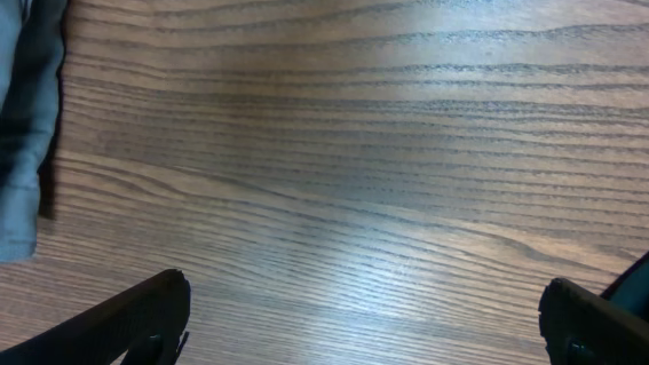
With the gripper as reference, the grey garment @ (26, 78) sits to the left.
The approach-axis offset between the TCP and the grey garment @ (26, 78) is 10 centimetres.
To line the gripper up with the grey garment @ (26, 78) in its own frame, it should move 16 centimetres left and 3 centimetres up.
